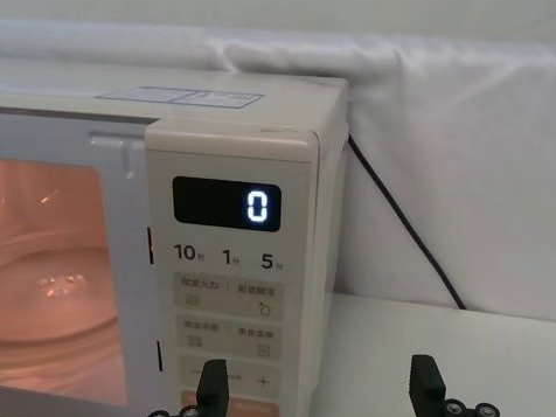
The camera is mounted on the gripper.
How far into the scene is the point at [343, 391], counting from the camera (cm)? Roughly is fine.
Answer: 41 centimeters
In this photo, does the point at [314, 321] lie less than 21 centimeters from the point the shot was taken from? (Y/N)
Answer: N
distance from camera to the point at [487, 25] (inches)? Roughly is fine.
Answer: 20 inches
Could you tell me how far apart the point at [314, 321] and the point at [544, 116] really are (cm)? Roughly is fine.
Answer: 33 centimeters
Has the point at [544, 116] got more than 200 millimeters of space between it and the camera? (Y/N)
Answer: Y
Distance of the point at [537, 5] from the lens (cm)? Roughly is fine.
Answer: 49 centimeters
